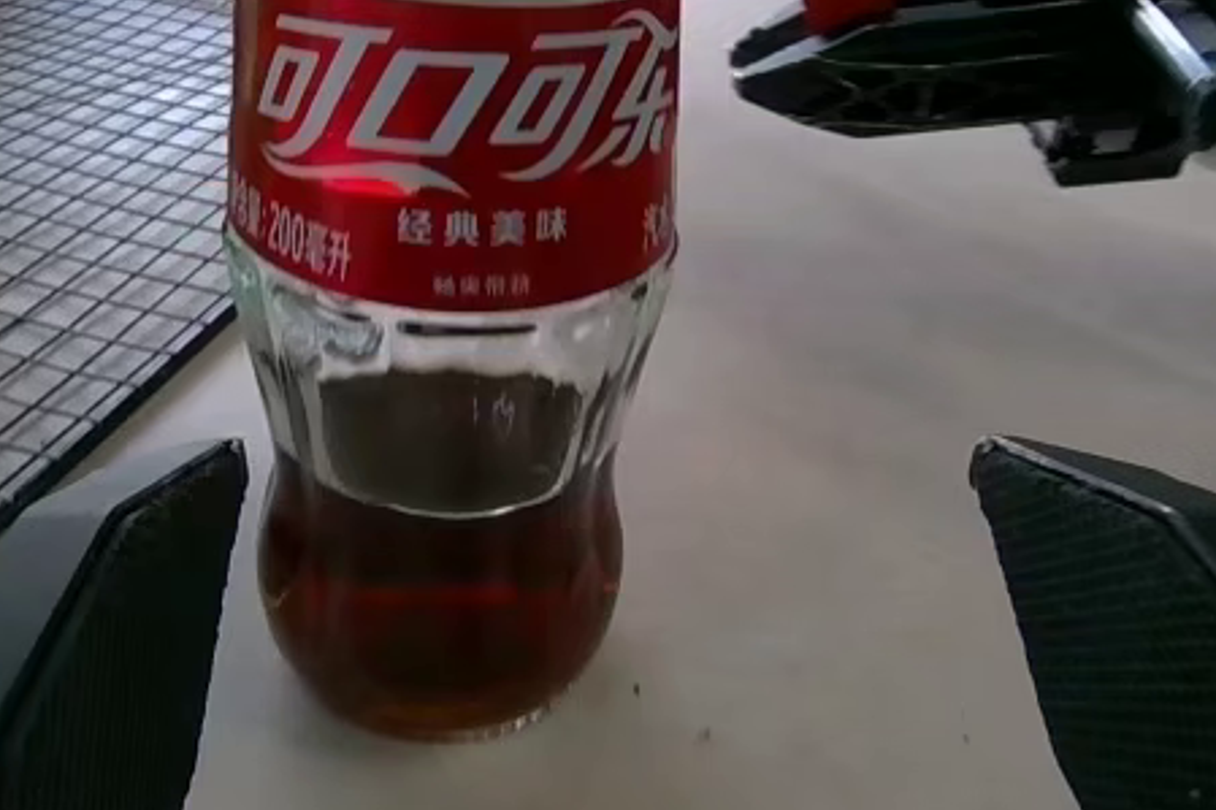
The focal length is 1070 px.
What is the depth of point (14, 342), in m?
0.213
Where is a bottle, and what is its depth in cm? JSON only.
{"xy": [513, 234], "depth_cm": 11.6}
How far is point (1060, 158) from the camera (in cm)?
23.4
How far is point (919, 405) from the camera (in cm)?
22.6
